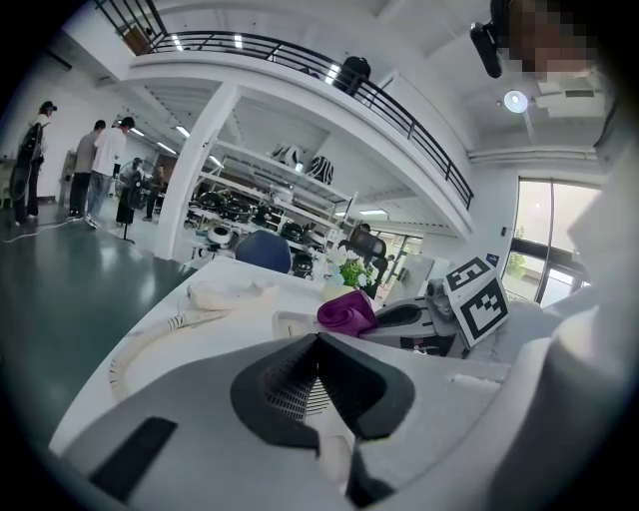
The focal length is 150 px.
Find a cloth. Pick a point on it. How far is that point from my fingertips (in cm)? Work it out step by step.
Where the fingertips would meet: pixel (327, 326), depth ~ 11.0 cm
Cloth: pixel (347, 311), depth ~ 19.5 cm
Forward = object depth - fingertip depth = 19.5 - 11.0 = 8.5 cm
Right of the fingertips ~ 3.3 cm
Down from the fingertips ~ 2.1 cm
Distance = sqrt(forward**2 + right**2 + down**2) = sqrt(8.5**2 + 3.3**2 + 2.1**2) = 9.4 cm
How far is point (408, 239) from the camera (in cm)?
430.9
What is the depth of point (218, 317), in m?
0.228
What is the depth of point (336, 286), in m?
0.474
